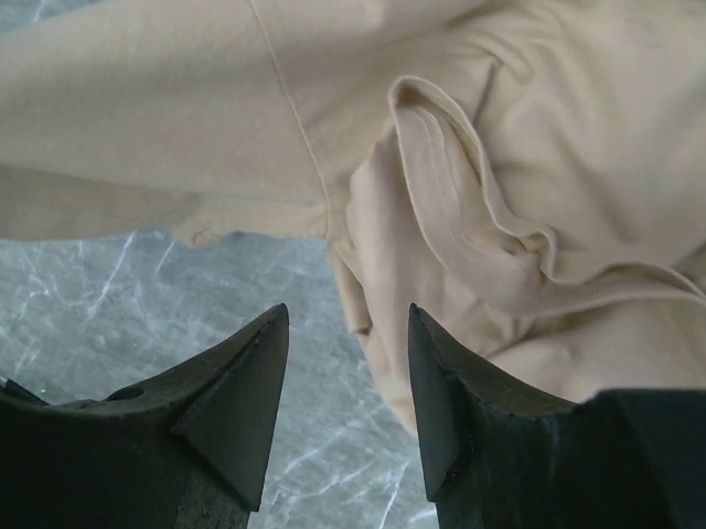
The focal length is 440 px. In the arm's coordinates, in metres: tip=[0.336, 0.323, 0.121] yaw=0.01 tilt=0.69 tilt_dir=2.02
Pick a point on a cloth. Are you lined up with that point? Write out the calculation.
Cloth: pixel (493, 160)
Going straight down, the gripper lands at: (395, 269)
Error right in the image ≈ 0.038 m
Error up in the image ≈ 0.050 m
Image right, in the arm's axes = (cos(yaw), sin(yaw)) = (cos(0.01), sin(0.01)) = (1.000, 0.010)
Image up, in the arm's axes = (-sin(yaw), cos(yaw)) = (-0.010, 1.000)
Move = error right * image right + error up * image up = 0.038 * (1.000, 0.010) + 0.050 * (-0.010, 1.000) = (0.037, 0.050) m
New position = tip + move = (0.336, 0.323) + (0.037, 0.050) = (0.373, 0.373) m
Length of the move = sqrt(0.037^2 + 0.050^2) = 0.062 m
Lined up (within 0.02 m)? 0.062 >= 0.02, so no
